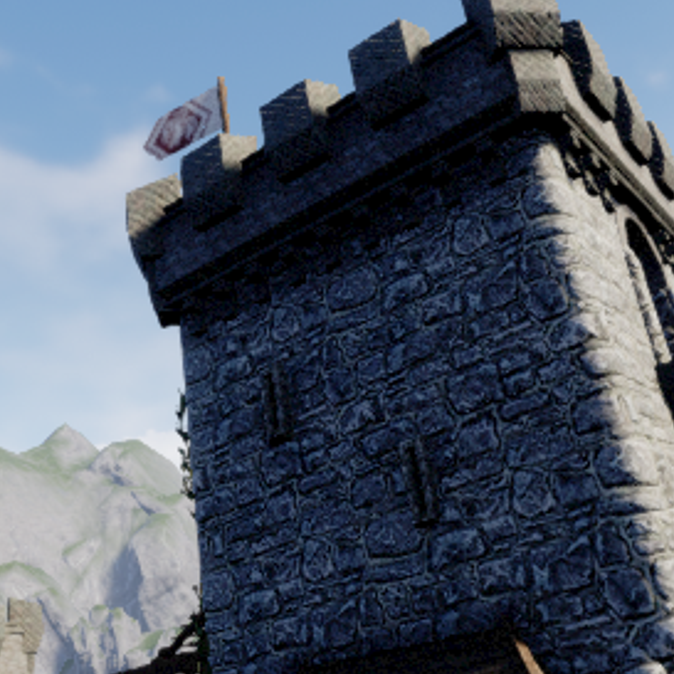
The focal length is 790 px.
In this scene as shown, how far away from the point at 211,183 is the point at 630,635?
12637mm

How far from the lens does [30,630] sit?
35189mm

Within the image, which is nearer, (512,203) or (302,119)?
(512,203)

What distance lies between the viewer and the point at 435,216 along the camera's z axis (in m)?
15.3

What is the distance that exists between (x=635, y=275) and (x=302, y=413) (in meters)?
7.45

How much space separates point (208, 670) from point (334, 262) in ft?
28.3

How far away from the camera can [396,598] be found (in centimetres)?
1417

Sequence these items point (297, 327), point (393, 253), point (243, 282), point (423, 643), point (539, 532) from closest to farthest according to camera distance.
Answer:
point (539, 532)
point (423, 643)
point (393, 253)
point (297, 327)
point (243, 282)

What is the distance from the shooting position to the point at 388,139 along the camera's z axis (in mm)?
15839

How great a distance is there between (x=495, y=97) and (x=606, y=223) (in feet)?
11.9

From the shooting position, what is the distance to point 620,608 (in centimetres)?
1155

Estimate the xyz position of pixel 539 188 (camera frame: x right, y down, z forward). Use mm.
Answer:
(3733, -2726, 13934)

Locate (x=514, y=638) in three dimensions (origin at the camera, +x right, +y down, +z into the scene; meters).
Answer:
(2.85, 4.73, 12.30)

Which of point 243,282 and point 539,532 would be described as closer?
point 539,532

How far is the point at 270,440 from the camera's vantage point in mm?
16670

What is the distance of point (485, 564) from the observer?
1317cm

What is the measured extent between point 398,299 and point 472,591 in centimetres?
559

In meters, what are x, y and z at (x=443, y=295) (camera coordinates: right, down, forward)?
(2.08, -0.82, 14.81)

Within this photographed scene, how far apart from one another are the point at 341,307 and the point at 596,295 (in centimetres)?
538

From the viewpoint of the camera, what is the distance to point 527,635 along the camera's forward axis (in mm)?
12442

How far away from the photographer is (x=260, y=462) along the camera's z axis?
55.5 feet

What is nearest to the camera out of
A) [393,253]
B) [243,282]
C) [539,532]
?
[539,532]
